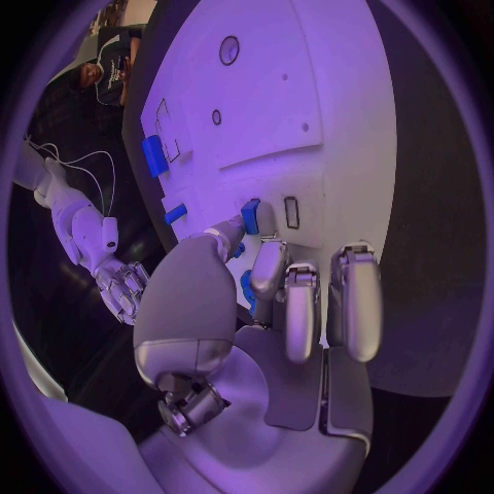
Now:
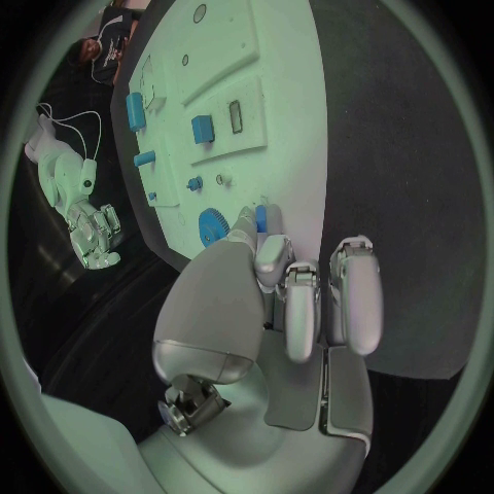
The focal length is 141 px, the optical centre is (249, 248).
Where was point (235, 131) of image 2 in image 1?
[290, 225]
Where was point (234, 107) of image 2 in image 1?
[290, 202]
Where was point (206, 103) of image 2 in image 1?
[253, 183]
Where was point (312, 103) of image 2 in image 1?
[375, 217]
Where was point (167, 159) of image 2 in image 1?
[200, 214]
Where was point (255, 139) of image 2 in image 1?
[313, 240]
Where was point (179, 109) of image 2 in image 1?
[213, 171]
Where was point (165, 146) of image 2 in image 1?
[197, 201]
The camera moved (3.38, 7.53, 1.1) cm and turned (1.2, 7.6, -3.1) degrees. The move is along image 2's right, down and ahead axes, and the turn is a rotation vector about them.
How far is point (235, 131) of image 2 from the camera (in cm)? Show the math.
Match in image 1: (290, 225)
Lens distortion: too large to triangulate
Depth by eye ≈ 11.4 cm
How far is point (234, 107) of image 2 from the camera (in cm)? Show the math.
Match in image 1: (290, 202)
Lens distortion: too large to triangulate
Depth by eye ≈ 10.2 cm
